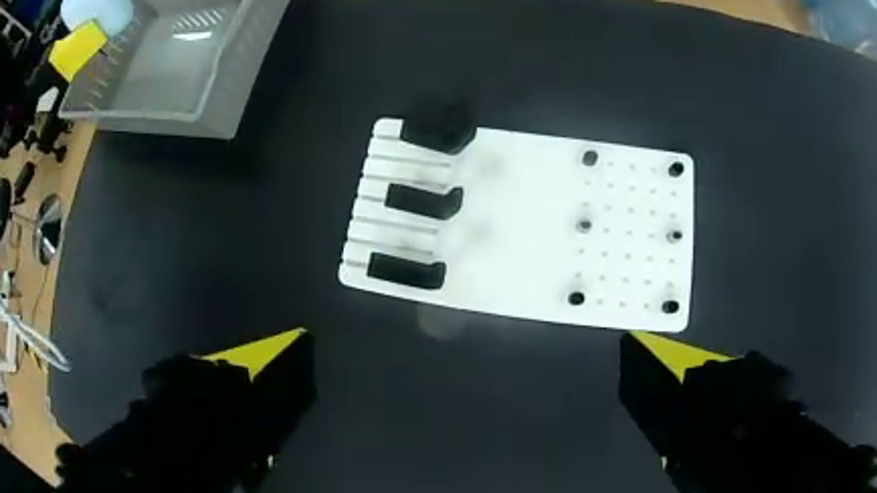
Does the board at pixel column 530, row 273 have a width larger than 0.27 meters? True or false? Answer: False
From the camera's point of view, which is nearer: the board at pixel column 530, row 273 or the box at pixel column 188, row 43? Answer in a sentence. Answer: Comparing how far the board at pixel column 530, row 273 and the box at pixel column 188, row 43 are from the camera, the nearer is the board.
